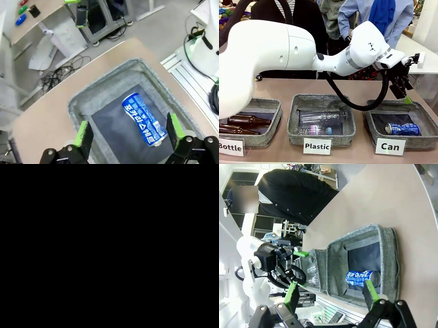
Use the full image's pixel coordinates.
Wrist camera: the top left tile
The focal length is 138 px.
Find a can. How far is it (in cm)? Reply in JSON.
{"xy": [144, 121], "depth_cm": 30.1}
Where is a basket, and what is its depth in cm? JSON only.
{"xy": [110, 76], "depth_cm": 34.4}
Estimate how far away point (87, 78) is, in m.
0.431
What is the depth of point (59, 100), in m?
0.417
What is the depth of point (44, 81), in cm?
147.7
